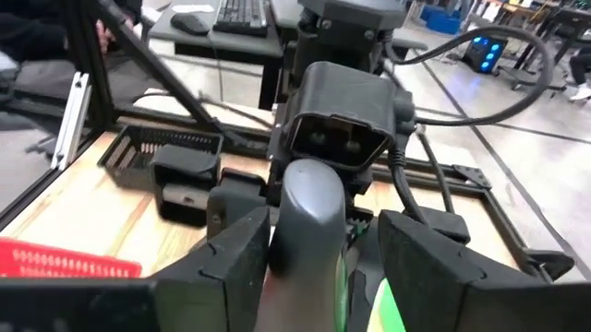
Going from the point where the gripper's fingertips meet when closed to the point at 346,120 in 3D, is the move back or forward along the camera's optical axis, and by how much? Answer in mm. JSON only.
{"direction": "forward", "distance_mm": 30}

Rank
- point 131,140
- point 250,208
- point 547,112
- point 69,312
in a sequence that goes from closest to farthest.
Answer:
point 69,312
point 250,208
point 131,140
point 547,112

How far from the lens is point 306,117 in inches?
5.58

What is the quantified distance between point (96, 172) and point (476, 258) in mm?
527

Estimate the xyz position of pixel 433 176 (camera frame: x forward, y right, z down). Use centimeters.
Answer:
(59.9, 27.7, 1.8)

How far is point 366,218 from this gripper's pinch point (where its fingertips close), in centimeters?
8.1

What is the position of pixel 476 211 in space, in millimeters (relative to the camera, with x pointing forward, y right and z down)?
(560, 339, 83)

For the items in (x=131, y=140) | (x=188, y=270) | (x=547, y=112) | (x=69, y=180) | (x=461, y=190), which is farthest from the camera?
(x=547, y=112)

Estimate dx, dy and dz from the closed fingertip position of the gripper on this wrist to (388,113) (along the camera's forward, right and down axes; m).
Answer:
(0.034, 0.034, -0.044)

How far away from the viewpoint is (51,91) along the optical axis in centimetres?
56.4

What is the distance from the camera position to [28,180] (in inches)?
16.78

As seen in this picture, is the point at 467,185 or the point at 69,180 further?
the point at 467,185

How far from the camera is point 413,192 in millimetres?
569

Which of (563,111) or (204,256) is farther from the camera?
(563,111)

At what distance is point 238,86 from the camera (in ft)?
8.155

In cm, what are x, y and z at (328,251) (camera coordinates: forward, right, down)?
(9.2, 1.0, 2.6)

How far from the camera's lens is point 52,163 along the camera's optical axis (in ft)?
1.486

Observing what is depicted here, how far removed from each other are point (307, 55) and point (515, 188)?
2651 mm

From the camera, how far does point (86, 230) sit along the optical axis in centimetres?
38.5

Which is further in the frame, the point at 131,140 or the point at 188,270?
the point at 131,140

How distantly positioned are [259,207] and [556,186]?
307.4cm

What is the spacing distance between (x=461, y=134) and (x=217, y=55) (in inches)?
104.12

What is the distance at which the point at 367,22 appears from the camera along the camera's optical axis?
17.1 centimetres

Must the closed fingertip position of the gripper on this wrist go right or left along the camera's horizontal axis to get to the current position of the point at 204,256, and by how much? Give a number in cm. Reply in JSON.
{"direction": "left", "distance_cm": 3.1}

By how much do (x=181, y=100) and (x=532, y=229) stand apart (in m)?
2.297

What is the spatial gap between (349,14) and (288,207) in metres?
0.129

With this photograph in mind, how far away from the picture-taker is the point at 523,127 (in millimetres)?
3142
